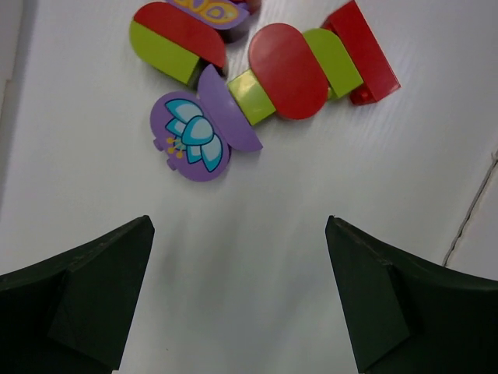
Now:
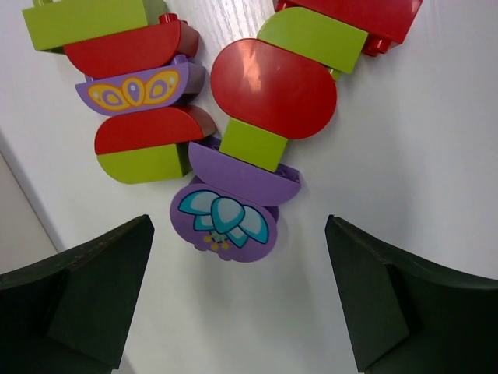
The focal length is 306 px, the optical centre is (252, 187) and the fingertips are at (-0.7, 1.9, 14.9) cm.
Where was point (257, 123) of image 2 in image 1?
[264, 85]
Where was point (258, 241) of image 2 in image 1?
[206, 167]
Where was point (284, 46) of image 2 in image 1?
[313, 51]
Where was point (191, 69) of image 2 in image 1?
[246, 20]
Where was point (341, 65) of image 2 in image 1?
[337, 89]
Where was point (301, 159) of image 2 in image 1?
[269, 136]
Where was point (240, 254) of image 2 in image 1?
[186, 168]
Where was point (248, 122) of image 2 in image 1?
[258, 80]
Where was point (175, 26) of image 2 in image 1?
out of view
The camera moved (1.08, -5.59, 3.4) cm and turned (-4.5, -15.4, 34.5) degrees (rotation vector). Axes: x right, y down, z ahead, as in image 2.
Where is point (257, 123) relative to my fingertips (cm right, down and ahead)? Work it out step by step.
In image 1: (264, 85)
Lens distortion: small
Corrected for the turn = (264, 85) rotated by (4.5, 15.4, -34.5) degrees = (274, 44)
Disparity in y = 44 - 123 = -79 px
Pixels from centre = 44 - 187 = -143 px
Depth = (focal length * move down - pixels from centre * move ahead) / disparity = (306 * (-5.59) - (-143) * 3.4) / (-79) = (-1710.54 - (-486.2)) / (-79) = -1224.34 / (-79) = 15.5 cm
Right of the camera = (x - centre x) * depth / focal length = (257 - 252) * 15.5 / 306 = 0.3 cm
Down from the camera = (y - centre y) * depth / focal length = (123 - 187) * 15.5 / 306 = -3.2 cm
From the fingertips = (right, down, depth) - fingertips = (0.3, -3.2, 15.5) - (-0.7, 1.9, 14.9) = (1.0, -5.1, 0.6) cm
Is that point where the fingertips would close? no
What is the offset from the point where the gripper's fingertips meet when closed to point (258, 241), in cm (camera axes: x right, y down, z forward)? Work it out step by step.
In image 1: (206, 167)
Lens distortion: small
Corrected for the turn = (206, 167) rotated by (4.5, 15.4, -34.5) degrees = (274, 150)
Disparity in y = 150 - 241 = -91 px
Pixels from centre = 150 - 187 = -37 px
Depth = (focal length * move down - pixels from centre * move ahead) / disparity = (306 * (-5.59) - (-37) * 3.4) / (-91) = (-1710.54 - (-125.8)) / (-91) = -1584.74 / (-91) = 17.4 cm
Right of the camera = (x - centre x) * depth / focal length = (258 - 252) * 17.4 / 306 = 0.3 cm
Down from the camera = (y - centre y) * depth / focal length = (241 - 187) * 17.4 / 306 = 3.1 cm
From the fingertips = (right, down, depth) - fingertips = (0.3, 3.1, 17.4) - (-0.7, 1.9, 14.9) = (1.0, 1.2, 2.5) cm
Is that point where the fingertips would close? no
